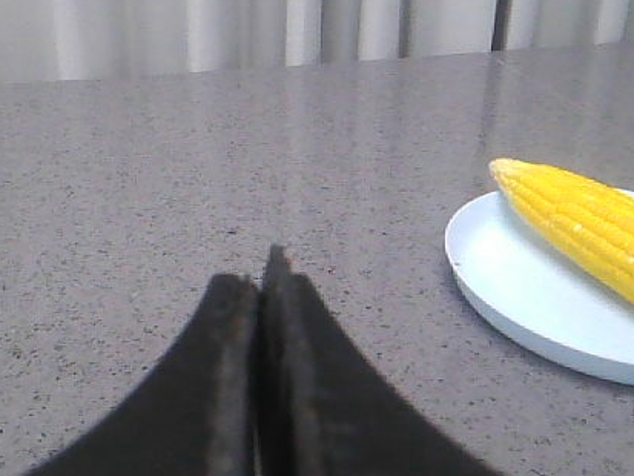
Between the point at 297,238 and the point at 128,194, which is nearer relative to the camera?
the point at 297,238

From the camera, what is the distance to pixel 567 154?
0.61 m

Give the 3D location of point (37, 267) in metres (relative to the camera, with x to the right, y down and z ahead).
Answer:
(-0.167, 0.018, 0.445)

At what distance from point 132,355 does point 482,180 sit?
0.992 feet

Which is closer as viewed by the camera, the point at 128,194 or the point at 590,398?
the point at 590,398

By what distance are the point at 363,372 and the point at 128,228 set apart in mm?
417

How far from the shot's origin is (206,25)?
29.51 inches

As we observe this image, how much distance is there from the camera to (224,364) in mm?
91

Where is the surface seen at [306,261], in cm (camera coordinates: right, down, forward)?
(-0.7, 1.4, 46.0)

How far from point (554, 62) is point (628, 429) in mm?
560

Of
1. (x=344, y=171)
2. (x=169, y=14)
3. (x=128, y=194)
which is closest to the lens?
(x=128, y=194)

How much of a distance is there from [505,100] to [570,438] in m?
0.43

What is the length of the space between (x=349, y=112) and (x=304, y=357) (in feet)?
1.98

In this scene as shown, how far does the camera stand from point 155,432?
75mm

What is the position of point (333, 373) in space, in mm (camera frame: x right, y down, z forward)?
(2, 16, 90)

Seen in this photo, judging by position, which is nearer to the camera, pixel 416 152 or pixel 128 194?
pixel 128 194

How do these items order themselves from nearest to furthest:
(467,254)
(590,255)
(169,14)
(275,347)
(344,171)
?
1. (275,347)
2. (590,255)
3. (467,254)
4. (344,171)
5. (169,14)

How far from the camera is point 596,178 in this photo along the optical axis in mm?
576

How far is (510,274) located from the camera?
451mm

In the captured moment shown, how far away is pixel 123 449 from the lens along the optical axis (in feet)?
0.23

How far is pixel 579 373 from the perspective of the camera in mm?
384

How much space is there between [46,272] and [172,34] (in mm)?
396

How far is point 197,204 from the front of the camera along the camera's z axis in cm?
51.9
